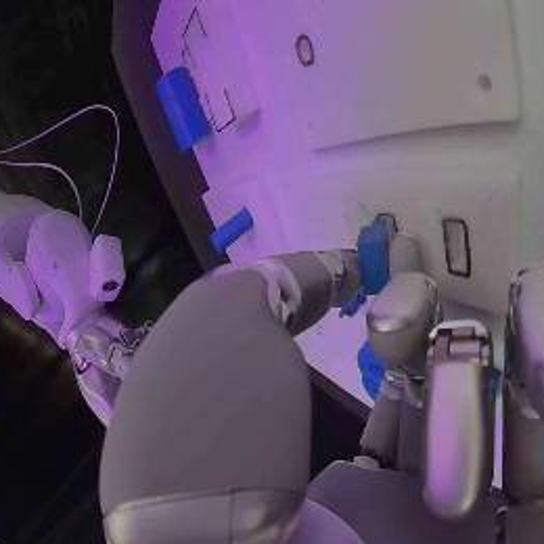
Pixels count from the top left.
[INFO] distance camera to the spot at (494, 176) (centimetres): 7.7
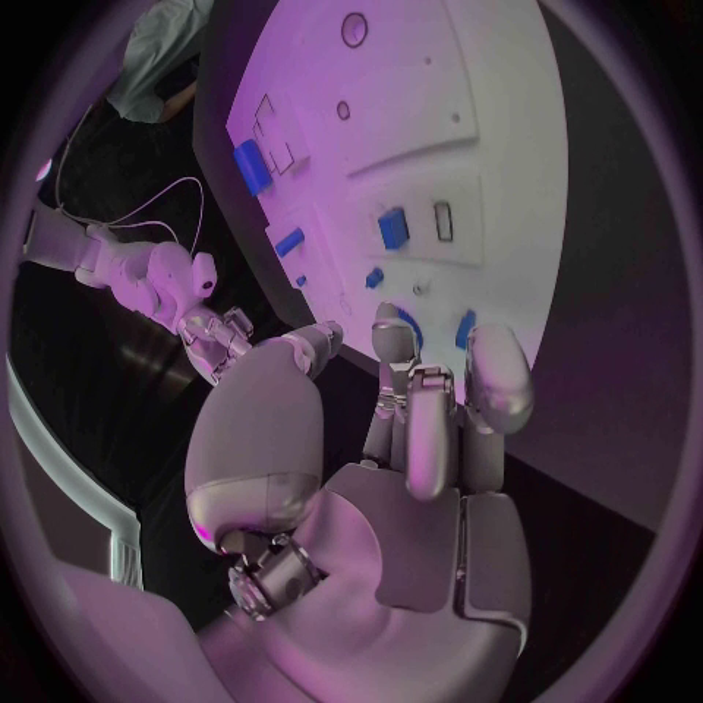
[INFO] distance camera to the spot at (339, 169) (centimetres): 14.6
